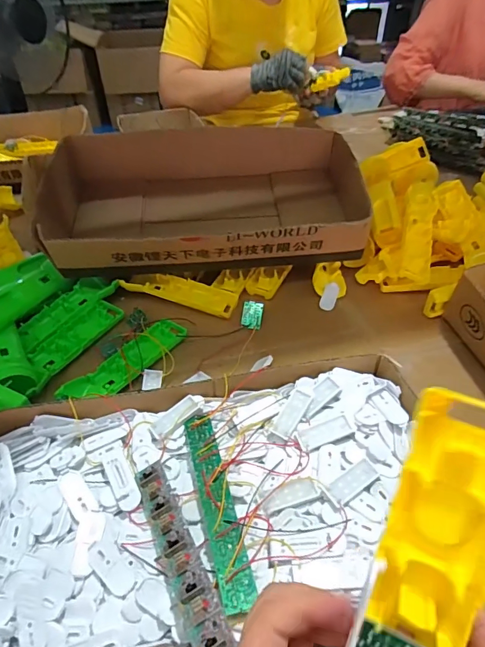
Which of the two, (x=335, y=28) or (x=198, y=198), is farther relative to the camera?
(x=335, y=28)

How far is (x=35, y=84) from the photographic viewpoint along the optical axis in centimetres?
158.8

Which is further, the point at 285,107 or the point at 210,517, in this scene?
the point at 285,107

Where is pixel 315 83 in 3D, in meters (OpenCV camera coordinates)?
(0.159, -0.524, 0.918)

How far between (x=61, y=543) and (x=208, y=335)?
27.9 cm

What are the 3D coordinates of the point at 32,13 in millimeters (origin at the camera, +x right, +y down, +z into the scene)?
(-658, -970, 1311)

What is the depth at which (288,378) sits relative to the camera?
0.432m

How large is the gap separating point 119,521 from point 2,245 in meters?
0.520

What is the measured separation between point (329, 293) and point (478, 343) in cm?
19.4

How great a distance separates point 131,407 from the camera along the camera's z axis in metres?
0.422

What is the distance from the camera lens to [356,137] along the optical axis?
3.389ft

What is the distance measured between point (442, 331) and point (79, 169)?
0.574m

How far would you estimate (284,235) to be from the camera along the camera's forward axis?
20.80 inches

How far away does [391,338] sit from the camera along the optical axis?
1.766ft

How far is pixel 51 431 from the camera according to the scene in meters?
0.401

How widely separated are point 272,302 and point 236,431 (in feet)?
0.747

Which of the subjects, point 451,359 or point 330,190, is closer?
point 451,359

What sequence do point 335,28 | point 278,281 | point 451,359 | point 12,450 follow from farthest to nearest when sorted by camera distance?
point 335,28
point 278,281
point 451,359
point 12,450

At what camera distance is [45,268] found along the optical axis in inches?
22.74

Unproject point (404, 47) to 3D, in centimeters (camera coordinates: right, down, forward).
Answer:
(45.1, -76.9, 116.9)

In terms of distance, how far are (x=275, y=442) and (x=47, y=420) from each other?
0.721ft

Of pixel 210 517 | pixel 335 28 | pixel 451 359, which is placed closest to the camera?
pixel 210 517

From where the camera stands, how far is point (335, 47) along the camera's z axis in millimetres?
1103
